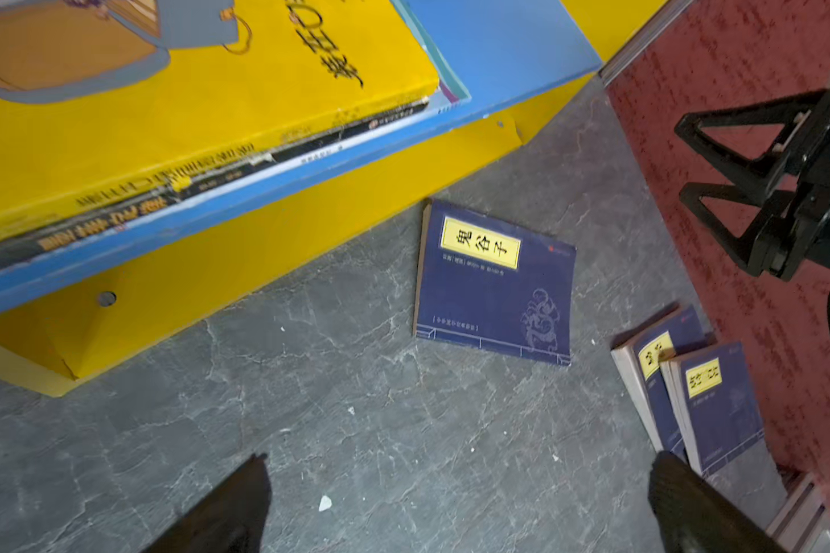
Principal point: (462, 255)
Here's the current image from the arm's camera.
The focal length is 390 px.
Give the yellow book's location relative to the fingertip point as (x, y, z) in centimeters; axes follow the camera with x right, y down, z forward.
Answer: [-11.9, -12.1, 4.6]
